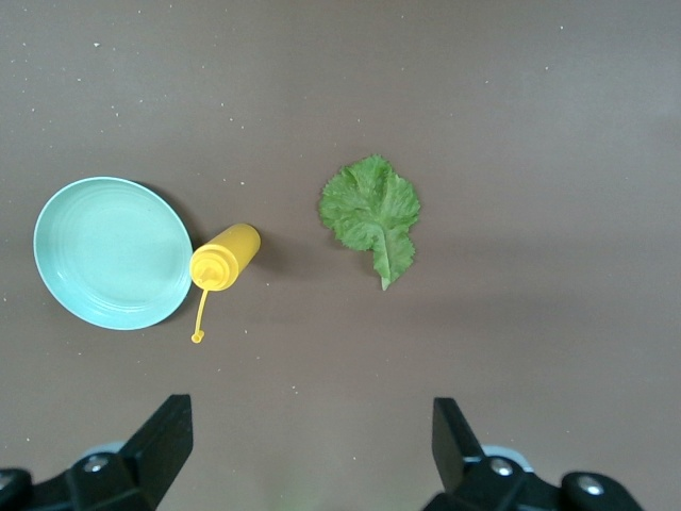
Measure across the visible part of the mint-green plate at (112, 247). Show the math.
True size ≈ 19.7 cm
Edges: (113, 178), (113, 328)
Size in the image = 328 − 178 = 150 px
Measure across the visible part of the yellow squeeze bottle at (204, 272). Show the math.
True size ≈ 4.2 cm
Edges: (189, 263), (227, 287)
Size in the image = √((227 − 189)² + (287 − 263)²) = 45 px
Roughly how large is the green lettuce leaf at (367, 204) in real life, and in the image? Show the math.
True size ≈ 14.3 cm
Edges: (339, 173), (413, 254)
Size in the image = √((413 − 339)² + (254 − 173)²) = 110 px
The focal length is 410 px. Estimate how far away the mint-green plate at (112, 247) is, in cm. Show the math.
Depth = focal length × true size ÷ size in the image = 410 × 19.7 ÷ 150 = 53.8 cm
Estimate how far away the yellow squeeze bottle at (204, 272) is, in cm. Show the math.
Depth = focal length × true size ÷ size in the image = 410 × 4.2 ÷ 45 = 38.3 cm
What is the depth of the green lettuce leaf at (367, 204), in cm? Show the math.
Depth = focal length × true size ÷ size in the image = 410 × 14.3 ÷ 110 = 53.3 cm
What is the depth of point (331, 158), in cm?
51.2
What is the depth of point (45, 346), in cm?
56.9
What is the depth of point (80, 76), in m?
0.482
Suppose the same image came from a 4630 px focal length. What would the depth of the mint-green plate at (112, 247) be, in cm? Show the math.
Depth = focal length × true size ÷ size in the image = 4630 × 19.7 ÷ 150 = 608.1 cm
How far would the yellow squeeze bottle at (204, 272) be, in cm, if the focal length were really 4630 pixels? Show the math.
Depth = focal length × true size ÷ size in the image = 4630 × 4.2 ÷ 45 = 432.1 cm
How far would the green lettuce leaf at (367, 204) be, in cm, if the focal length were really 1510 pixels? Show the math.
Depth = focal length × true size ÷ size in the image = 1510 × 14.3 ÷ 110 = 196.3 cm
